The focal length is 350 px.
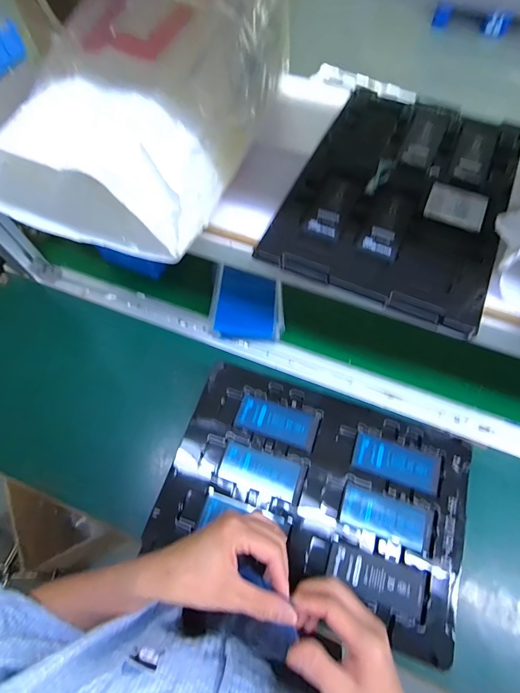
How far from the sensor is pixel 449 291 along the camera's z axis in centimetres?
34.5

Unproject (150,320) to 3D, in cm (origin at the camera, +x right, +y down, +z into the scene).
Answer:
(-19.2, -4.5, 62.2)

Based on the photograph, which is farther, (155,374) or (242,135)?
(155,374)

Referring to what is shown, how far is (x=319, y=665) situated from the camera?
0.27 metres

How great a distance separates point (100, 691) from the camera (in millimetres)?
245

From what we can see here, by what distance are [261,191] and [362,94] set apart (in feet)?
0.74

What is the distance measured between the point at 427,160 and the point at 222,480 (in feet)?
1.48

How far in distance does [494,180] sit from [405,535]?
414 mm

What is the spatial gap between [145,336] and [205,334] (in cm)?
24.4

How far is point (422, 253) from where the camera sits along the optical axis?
0.37 meters

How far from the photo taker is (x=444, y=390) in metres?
0.55

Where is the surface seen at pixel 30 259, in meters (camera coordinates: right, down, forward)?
(-0.397, -0.150, 0.613)

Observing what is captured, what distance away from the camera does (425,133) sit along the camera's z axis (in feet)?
1.47

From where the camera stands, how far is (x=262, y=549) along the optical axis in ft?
0.99

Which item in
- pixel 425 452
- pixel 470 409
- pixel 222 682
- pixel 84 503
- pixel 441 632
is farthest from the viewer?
pixel 84 503

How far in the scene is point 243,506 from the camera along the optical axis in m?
0.41

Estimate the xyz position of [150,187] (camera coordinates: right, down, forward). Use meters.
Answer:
(-0.095, -0.137, 0.306)

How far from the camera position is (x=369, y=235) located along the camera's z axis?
381 mm

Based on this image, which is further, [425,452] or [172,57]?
[425,452]

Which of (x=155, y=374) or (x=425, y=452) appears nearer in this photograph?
(x=425, y=452)

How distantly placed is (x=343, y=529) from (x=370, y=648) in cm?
11.9

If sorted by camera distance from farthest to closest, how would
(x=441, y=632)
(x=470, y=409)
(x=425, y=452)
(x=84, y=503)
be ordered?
(x=84, y=503), (x=470, y=409), (x=425, y=452), (x=441, y=632)

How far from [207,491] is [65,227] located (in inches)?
13.28
